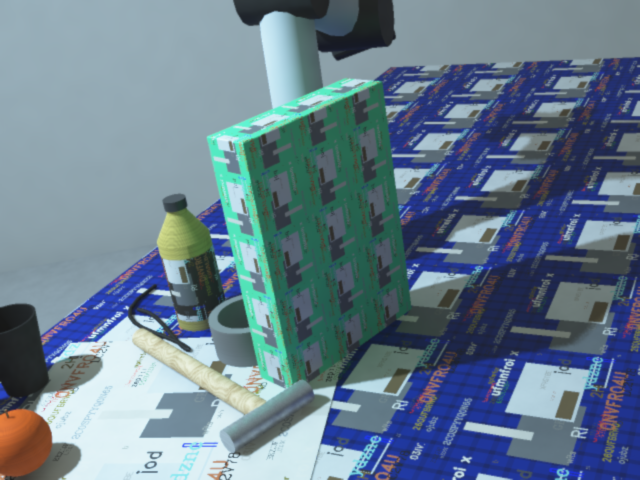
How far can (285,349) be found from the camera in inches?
36.61

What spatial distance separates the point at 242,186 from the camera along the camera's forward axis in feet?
2.822

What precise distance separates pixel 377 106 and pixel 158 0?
8.516 ft

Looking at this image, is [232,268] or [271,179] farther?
[232,268]

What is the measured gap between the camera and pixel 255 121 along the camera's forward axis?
2.924 ft

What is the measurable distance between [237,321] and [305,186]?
261mm

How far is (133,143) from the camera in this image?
11.656ft

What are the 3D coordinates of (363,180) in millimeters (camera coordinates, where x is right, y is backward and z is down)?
(50, -967, -68)

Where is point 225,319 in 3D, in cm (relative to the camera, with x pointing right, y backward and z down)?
(-12.0, -107.0, 10.1)

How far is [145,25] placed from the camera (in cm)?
336.3

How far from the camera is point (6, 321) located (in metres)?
1.060

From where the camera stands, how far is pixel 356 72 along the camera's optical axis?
3524 mm

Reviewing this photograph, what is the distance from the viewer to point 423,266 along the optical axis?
1.186m

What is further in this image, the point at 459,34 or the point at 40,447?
the point at 459,34

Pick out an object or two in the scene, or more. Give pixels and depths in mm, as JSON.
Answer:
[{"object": "hammer", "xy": [229, 392], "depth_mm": 936}]

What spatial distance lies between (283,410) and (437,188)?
646mm

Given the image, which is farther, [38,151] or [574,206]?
[38,151]

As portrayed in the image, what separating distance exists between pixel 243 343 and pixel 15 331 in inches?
10.62
